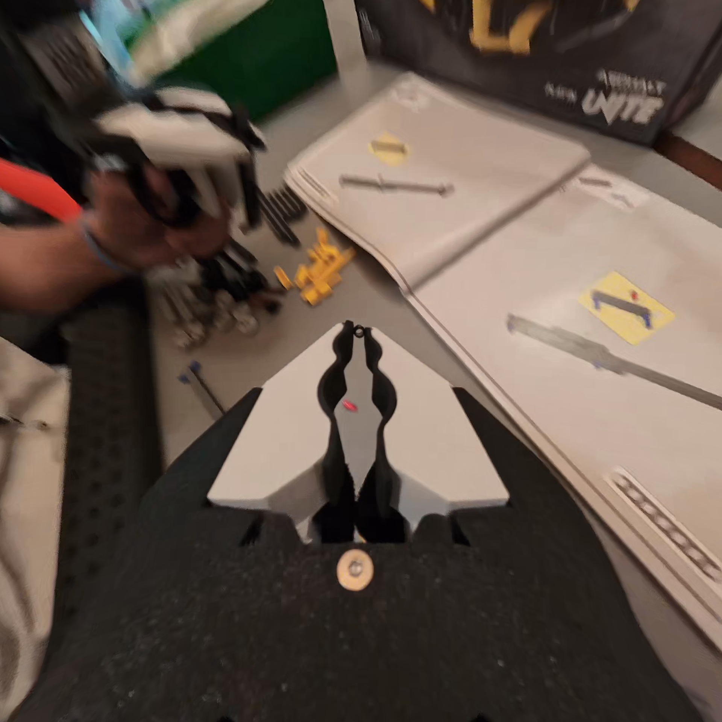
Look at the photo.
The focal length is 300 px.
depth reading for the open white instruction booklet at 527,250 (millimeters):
244
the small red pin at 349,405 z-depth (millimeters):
242
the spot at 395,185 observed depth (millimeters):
315
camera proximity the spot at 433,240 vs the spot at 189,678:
spot at 189,678
